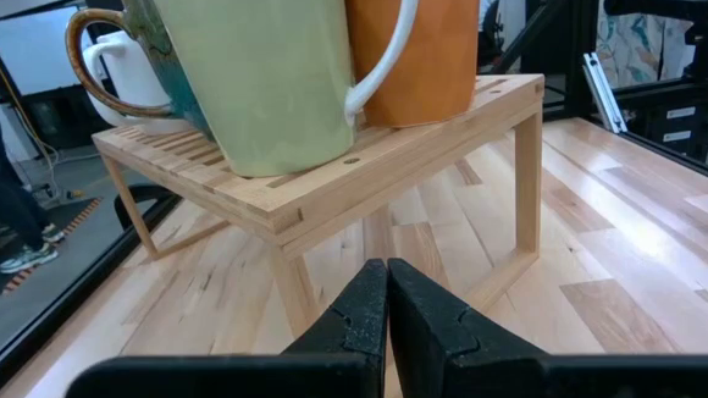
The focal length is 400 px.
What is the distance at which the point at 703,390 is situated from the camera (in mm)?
36

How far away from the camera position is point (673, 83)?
74.2 cm

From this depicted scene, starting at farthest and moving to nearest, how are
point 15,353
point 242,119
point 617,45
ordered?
point 617,45, point 15,353, point 242,119

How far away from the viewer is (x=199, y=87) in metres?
0.176

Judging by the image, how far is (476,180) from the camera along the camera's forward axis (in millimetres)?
566

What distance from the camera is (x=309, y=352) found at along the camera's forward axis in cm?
5.8

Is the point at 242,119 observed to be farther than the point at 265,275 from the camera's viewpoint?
No

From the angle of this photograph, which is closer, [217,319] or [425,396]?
[425,396]

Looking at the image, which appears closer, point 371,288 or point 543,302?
point 371,288

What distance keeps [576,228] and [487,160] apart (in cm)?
23.3

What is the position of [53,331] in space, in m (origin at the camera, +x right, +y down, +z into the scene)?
(-0.318, 0.140, 0.404)

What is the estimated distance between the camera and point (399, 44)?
177 millimetres

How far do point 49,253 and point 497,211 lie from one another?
11.154 feet

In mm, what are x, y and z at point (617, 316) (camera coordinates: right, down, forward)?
(200, 90, 299)

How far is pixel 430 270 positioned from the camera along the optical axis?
0.391 m

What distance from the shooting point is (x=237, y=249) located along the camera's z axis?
0.499m

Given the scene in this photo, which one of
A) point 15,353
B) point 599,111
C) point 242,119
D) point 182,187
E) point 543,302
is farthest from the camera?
point 599,111

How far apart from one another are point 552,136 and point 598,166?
0.487 ft

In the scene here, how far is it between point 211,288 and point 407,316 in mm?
392

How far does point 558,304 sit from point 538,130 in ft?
0.472

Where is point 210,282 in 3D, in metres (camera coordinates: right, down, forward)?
(-0.162, 0.095, 0.440)

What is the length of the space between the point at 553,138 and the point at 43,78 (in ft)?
17.768

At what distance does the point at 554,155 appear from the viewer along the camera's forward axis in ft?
1.970
